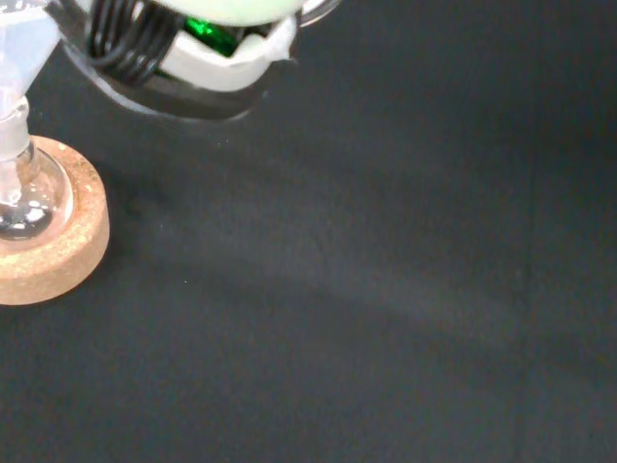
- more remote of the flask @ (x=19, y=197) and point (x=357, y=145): Point (x=357, y=145)
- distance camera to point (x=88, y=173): 295 millimetres
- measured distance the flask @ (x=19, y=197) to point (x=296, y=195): 147 millimetres
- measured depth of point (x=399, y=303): 327 millimetres
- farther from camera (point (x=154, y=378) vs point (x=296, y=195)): Point (x=296, y=195)
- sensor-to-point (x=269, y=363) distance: 295 millimetres
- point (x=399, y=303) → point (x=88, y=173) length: 175 millimetres
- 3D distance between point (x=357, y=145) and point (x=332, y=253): 81 millimetres
